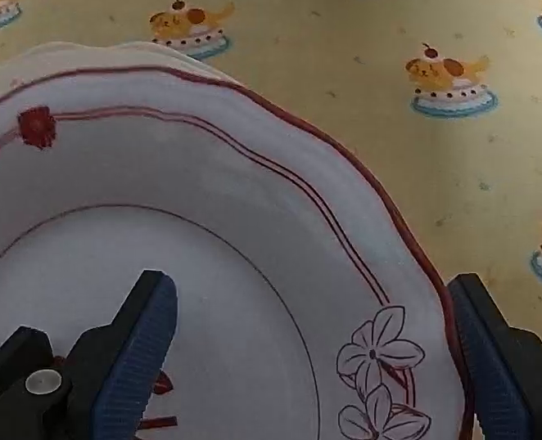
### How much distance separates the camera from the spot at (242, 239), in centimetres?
12.4 centimetres.

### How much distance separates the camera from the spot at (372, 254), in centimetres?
10.5 centimetres.

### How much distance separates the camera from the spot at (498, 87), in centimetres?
19.6 centimetres.

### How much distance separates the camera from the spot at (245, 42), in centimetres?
20.7 centimetres.

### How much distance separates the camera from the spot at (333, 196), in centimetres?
10.9 centimetres.

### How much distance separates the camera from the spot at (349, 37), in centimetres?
20.6 centimetres.

